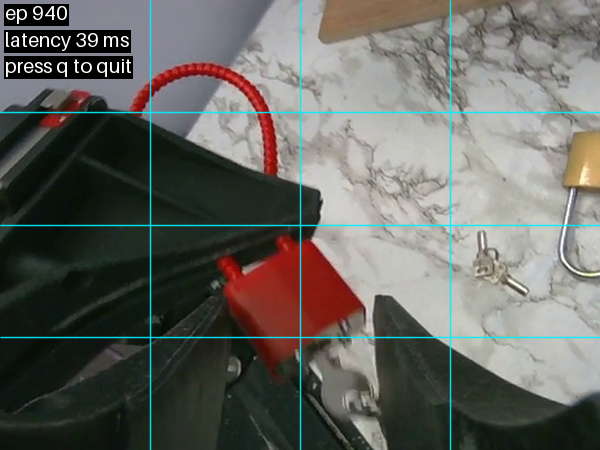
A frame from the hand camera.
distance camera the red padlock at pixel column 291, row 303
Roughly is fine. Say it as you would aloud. Six inches.
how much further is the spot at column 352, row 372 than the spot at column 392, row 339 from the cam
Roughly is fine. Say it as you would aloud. Fifteen inches.
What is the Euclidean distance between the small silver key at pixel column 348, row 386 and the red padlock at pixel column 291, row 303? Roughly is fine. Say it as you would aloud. Fourteen inches.
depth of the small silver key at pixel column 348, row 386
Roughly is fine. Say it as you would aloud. Nineteen inches.
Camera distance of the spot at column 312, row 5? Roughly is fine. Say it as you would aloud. Twenty-six inches.
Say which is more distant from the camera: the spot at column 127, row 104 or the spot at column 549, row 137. The spot at column 127, row 104.
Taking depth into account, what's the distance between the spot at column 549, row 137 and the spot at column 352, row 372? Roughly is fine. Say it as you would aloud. Eleven inches.
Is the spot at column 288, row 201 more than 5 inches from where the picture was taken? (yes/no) Yes.
